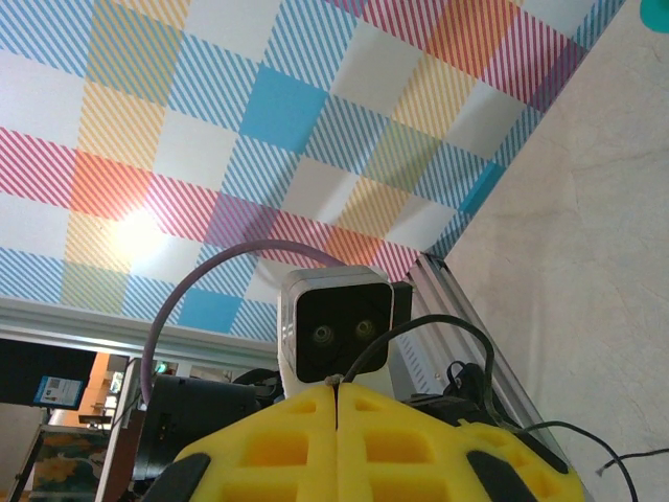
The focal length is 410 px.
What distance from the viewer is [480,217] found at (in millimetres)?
569

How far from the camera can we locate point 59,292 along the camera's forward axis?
60.7 cm

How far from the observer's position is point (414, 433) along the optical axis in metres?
0.07

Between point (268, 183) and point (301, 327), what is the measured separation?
16.46 inches

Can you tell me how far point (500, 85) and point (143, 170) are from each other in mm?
475

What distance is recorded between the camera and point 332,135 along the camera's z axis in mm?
535

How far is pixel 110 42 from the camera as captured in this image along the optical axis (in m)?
0.44

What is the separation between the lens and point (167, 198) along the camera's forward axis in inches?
21.62

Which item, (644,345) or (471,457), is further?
(644,345)

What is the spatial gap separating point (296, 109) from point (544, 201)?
12.42 inches

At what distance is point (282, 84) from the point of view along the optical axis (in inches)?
19.20

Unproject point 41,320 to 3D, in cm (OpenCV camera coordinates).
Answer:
(-43.4, 10.2, 61.3)

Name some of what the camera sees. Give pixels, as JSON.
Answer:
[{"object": "black cable", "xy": [440, 319]}]

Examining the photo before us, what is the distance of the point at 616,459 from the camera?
0.34 m

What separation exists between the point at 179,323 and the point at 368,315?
0.58 meters

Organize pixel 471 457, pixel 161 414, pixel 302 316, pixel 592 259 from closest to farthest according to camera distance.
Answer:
pixel 471 457 < pixel 302 316 < pixel 161 414 < pixel 592 259

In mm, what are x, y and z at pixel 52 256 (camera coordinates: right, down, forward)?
(-389, 6, 572)

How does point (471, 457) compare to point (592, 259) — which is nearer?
point (471, 457)
